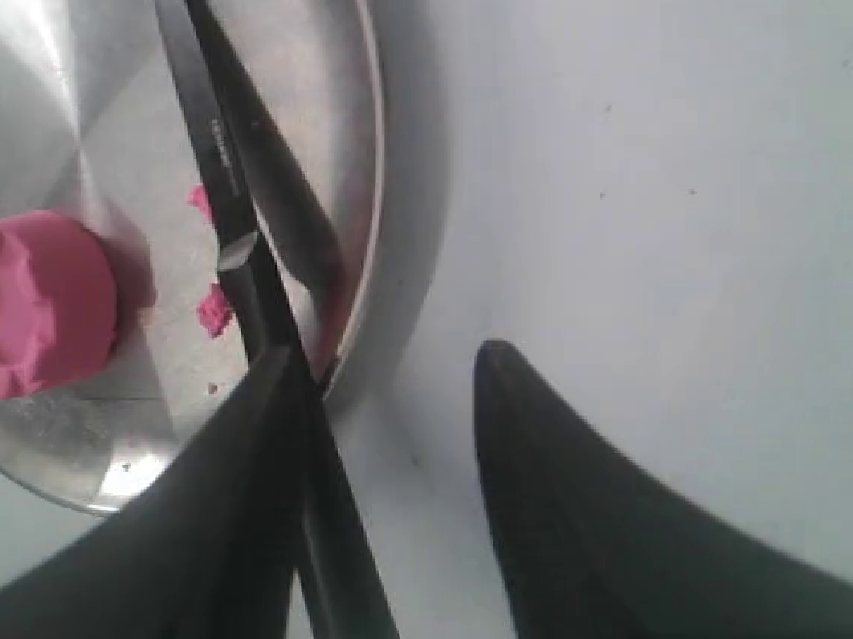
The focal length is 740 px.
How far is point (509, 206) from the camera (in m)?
0.20
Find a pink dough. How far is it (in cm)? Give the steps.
Position in the image: (27, 302)
Opposite edges: (7, 219), (45, 386)
Apparent span = sqrt((45 - 7)^2 + (386 - 219)^2) = 171 px
Real span: about 5.9 cm
Depth = focal length * real span / apparent span = 740 * 5.9 / 171 = 25.5 cm
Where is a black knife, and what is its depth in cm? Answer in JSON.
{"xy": [214, 161], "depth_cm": 23.1}
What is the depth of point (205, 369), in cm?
25.1
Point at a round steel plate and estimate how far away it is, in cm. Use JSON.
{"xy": [12, 41], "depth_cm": 28.2}
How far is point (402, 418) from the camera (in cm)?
22.2
